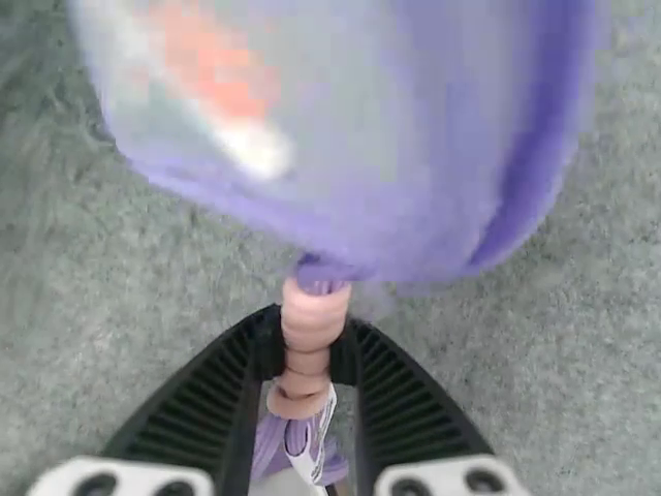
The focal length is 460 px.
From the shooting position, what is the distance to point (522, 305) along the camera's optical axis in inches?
9.20

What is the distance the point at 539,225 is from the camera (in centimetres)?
23.4

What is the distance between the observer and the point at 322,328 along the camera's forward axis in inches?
4.67

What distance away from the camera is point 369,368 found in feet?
0.35

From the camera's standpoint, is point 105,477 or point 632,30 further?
point 632,30

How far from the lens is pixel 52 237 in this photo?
0.21m

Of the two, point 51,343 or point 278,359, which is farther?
point 51,343

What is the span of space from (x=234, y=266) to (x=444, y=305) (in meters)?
0.10

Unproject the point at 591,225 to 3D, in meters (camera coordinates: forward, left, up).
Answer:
(0.237, -0.127, 0.012)

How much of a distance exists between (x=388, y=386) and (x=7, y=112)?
21.6 centimetres

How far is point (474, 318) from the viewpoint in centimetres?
23.1

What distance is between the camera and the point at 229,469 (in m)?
0.08

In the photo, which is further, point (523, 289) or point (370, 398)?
point (523, 289)

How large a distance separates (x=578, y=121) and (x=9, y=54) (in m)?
0.27

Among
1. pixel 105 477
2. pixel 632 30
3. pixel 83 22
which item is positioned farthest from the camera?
pixel 632 30

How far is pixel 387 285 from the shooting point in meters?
0.23

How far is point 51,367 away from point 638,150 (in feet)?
1.00

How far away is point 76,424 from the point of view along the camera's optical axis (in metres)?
0.22

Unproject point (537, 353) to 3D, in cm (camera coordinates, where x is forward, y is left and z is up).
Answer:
(23.4, -9.9, -5.3)

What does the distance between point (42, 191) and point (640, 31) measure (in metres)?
0.30

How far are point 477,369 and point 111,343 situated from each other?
0.18 metres

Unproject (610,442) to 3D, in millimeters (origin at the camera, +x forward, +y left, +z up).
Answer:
(237, -137, -98)

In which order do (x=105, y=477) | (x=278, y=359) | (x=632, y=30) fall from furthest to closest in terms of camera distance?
(x=632, y=30)
(x=278, y=359)
(x=105, y=477)
